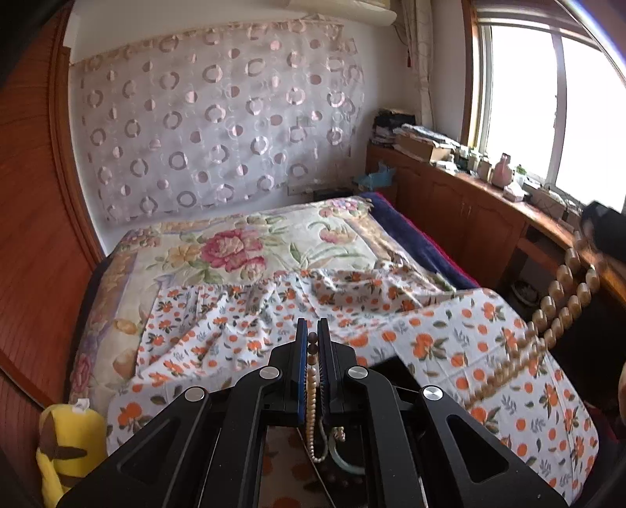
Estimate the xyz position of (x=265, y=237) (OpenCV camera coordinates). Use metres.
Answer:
(-0.207, -0.123, 1.029)

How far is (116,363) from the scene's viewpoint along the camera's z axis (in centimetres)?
43.7

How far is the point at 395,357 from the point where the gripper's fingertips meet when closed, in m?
0.146

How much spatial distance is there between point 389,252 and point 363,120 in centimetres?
148.6

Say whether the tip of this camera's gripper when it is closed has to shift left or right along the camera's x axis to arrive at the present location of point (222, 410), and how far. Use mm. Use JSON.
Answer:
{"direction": "left", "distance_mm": 29}

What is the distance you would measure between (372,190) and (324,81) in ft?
3.192

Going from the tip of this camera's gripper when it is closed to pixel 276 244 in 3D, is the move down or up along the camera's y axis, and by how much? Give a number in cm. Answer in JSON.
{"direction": "up", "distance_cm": 12.5}

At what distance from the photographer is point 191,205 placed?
1.716 m

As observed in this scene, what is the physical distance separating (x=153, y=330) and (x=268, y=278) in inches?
16.96

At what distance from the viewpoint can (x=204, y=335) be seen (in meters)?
0.572

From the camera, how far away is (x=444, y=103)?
1.428 metres

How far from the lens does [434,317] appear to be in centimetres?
34.2

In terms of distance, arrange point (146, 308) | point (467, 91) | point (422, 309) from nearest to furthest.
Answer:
point (422, 309)
point (146, 308)
point (467, 91)

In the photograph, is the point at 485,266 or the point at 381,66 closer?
the point at 485,266

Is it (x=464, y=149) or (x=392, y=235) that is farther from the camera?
(x=464, y=149)

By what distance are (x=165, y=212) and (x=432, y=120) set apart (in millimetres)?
2341

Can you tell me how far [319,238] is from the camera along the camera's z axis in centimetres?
102.8

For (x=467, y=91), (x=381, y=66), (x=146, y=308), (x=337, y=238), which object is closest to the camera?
(x=146, y=308)

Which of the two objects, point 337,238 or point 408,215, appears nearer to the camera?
point 337,238

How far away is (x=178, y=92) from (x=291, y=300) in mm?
1658

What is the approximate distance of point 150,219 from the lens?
161.6cm

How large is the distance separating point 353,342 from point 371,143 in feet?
6.794

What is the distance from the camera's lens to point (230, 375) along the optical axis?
267 millimetres

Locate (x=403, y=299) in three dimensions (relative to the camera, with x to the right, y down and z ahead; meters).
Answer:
(0.242, 0.091, 0.611)

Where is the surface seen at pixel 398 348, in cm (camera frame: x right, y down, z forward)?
(11.7, 11.3, 30.1)

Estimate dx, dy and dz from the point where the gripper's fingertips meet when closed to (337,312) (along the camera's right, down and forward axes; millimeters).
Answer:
(69, 99, 546)

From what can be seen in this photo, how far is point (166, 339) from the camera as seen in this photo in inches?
23.05
